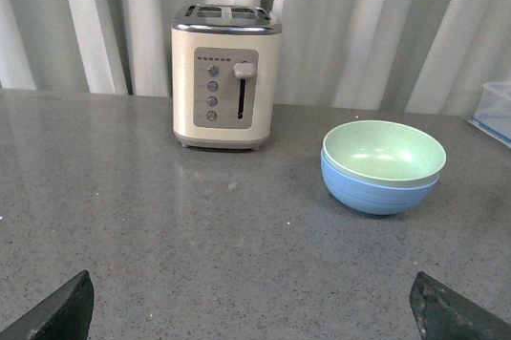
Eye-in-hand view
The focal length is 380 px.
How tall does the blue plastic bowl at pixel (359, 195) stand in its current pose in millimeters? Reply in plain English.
It's 51 mm tall.
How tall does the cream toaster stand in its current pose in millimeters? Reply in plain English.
It stands 182 mm high.
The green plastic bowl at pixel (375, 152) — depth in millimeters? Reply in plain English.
Estimated at 504 mm.
